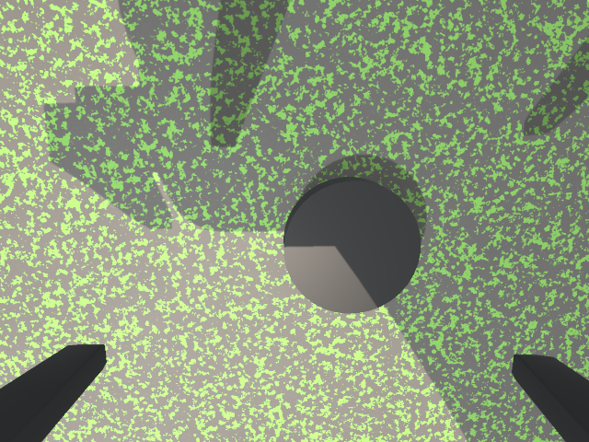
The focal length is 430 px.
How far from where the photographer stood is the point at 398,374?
17.1 cm

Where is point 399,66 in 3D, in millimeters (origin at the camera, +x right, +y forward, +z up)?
(36, 146, 52)

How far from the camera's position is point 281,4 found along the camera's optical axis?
0.14m

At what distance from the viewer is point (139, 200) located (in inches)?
6.01

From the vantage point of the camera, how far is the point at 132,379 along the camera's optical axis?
0.17 m

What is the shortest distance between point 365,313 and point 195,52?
11.2 centimetres

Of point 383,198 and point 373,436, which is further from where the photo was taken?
point 373,436

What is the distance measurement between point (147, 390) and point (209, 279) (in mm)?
53

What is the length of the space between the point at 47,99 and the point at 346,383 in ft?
0.49

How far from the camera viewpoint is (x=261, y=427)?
0.17 meters

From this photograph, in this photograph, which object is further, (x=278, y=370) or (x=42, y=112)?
(x=278, y=370)

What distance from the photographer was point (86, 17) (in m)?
0.14

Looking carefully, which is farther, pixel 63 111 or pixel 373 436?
pixel 373 436

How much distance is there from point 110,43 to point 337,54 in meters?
0.07

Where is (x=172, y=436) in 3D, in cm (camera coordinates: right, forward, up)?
(-4.9, 17.4, -8.7)

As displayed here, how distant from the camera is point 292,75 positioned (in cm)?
14.5

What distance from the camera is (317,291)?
149 mm
